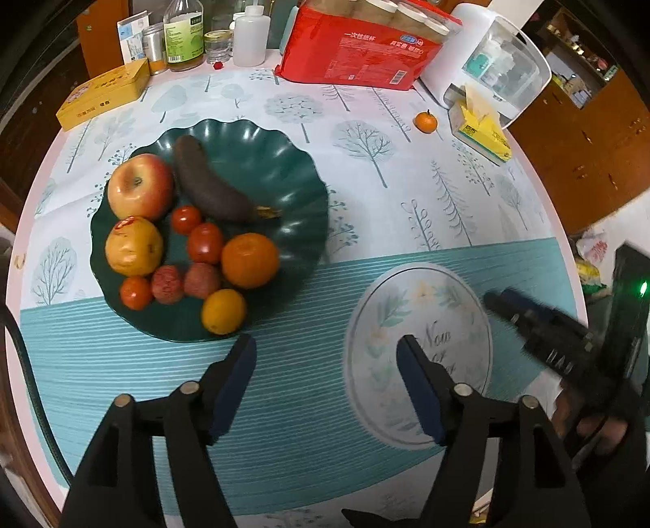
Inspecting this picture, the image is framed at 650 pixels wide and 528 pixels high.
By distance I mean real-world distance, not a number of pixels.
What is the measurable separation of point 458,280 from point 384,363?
0.471 ft

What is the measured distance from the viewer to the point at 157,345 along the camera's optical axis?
17.8 cm

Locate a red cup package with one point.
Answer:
(361, 52)

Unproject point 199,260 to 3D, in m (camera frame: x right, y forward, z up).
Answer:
(-0.099, 0.183, 0.012)

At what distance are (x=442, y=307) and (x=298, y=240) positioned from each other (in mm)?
173

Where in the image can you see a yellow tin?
[106, 93]

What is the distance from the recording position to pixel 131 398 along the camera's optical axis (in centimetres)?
6.1

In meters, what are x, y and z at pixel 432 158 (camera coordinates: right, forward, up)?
(0.171, 0.337, 0.184)

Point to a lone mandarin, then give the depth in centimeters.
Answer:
[425,121], 33.4 centimeters

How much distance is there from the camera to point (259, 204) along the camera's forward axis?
0.769ft

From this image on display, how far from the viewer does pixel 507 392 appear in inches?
9.69

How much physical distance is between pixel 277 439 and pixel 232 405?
0.136 m

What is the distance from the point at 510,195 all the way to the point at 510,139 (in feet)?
1.031

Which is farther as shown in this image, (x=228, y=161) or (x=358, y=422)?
(x=228, y=161)

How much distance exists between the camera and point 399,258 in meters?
0.261

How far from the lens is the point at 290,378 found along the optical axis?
0.199 m

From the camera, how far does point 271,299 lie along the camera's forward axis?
0.196 m

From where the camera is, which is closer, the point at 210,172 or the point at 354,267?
the point at 210,172

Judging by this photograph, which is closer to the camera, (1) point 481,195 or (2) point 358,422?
(2) point 358,422

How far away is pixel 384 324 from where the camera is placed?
234 millimetres

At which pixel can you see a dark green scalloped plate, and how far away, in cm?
(284, 161), 24.4 cm

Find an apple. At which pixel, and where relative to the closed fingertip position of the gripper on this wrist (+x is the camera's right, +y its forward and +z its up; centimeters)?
(140, 187), offset (-15.7, 3.2, 11.0)

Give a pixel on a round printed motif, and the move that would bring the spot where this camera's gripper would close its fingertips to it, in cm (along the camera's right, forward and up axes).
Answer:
(419, 321), offset (10.0, 11.4, -1.3)
